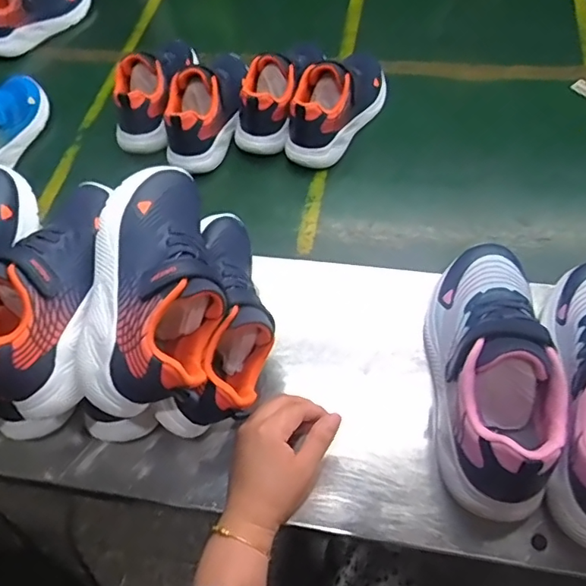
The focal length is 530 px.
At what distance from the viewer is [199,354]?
417 mm

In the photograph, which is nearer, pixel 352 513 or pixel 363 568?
pixel 352 513

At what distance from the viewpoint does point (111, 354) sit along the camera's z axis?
0.383m

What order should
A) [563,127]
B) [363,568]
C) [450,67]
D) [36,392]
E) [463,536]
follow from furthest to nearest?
[450,67] → [563,127] → [363,568] → [463,536] → [36,392]

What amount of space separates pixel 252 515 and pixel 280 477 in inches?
1.31

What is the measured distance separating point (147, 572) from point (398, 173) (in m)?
0.909

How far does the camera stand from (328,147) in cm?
65.9

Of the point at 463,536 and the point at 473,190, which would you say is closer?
the point at 463,536

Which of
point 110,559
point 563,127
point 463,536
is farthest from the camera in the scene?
point 110,559

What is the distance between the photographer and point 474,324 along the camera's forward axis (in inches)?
17.42

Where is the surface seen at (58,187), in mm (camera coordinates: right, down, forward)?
(-317, -143, 719)

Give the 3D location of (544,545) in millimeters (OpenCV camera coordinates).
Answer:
(198, 199, 419)

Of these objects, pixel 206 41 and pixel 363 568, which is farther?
pixel 206 41

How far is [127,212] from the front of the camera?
1.387 ft

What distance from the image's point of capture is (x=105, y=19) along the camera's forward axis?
46.89 inches

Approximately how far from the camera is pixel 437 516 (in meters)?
0.436

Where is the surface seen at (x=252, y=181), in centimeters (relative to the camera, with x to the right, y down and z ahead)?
(-5.2, -14.3, 68.4)

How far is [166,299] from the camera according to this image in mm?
381

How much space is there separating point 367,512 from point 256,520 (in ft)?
0.328

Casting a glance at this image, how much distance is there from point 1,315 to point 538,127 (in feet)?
2.123

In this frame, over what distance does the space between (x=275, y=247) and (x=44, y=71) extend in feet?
1.962

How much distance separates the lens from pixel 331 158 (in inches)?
26.43

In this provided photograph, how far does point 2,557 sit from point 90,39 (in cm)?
113.0
